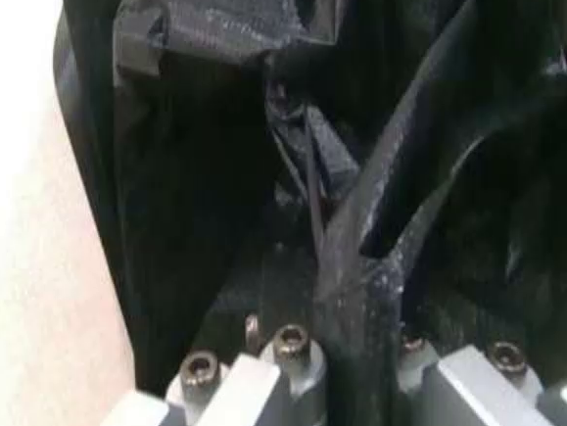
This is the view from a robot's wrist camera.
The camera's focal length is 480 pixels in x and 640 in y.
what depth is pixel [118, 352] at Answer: 25.5 cm
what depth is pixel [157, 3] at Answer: 10.0 cm
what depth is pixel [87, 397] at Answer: 25.5 cm
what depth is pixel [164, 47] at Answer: 9.8 cm
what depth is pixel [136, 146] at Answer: 11.2 cm
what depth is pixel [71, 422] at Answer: 25.6 cm
